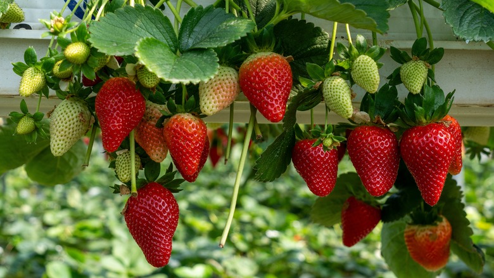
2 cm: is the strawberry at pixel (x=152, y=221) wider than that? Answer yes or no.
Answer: Yes.
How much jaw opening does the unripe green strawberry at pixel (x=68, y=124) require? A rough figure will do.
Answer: In reality, the unripe green strawberry at pixel (x=68, y=124) is 2 cm wide.
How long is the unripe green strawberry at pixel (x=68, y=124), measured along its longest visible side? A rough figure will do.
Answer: In the real world, the longest dimension of the unripe green strawberry at pixel (x=68, y=124) is about 4 cm.
